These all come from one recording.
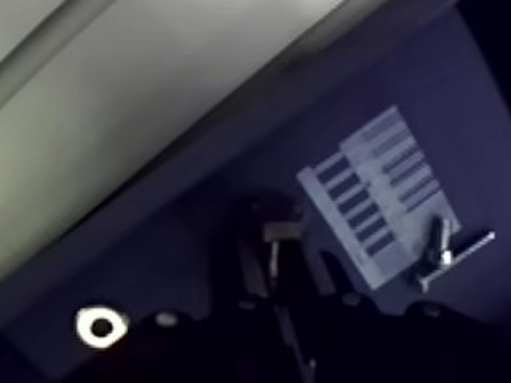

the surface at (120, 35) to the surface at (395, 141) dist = 84 mm
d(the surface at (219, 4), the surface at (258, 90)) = 28 mm
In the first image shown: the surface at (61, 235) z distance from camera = 178 mm
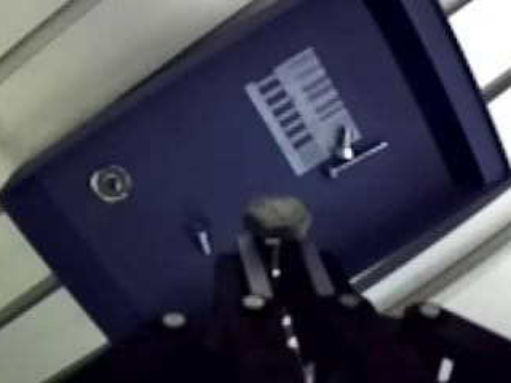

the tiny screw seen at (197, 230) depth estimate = 292 mm
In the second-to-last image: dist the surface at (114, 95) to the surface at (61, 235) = 46 mm
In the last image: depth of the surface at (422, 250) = 324 mm
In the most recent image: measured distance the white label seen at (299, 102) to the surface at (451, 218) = 92 mm
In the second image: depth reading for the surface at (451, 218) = 287 mm
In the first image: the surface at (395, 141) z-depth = 177 mm
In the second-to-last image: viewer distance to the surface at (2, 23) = 152 mm
